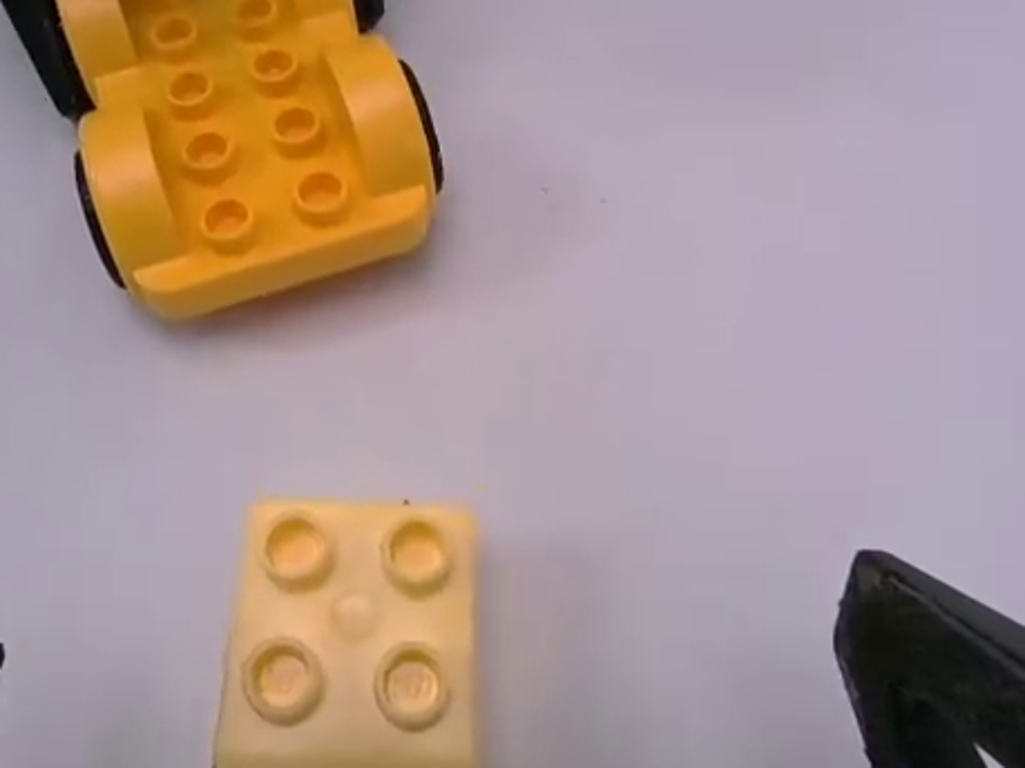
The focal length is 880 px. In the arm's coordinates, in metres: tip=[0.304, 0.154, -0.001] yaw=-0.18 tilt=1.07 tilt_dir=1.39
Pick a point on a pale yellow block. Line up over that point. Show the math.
Pale yellow block: at (351, 677)
Going straight down, the gripper lands at: (413, 646)
Gap right in the image ≈ -0.008 m
Gap up in the image ≈ -0.003 m
Image right, in the arm's axes = (cos(yaw), sin(yaw)) = (cos(-0.18), sin(-0.18)) = (0.984, -0.179)
Image up, in the arm's axes = (-sin(yaw), cos(yaw)) = (0.179, 0.984)
Move = gap right × image right + gap up × image up = -0.008 × (0.984, -0.179) + (-0.003) × (0.179, 0.984) = (-0.008, -0.002) m
New position = tip + move = (0.304, 0.154) + (-0.008, -0.002) = (0.296, 0.152) m
Distance to move = √((-0.008)² + (-0.002)²) = 0.008 m
Lined up already (within 0.02 m)? 0.008 < 0.02, so yes
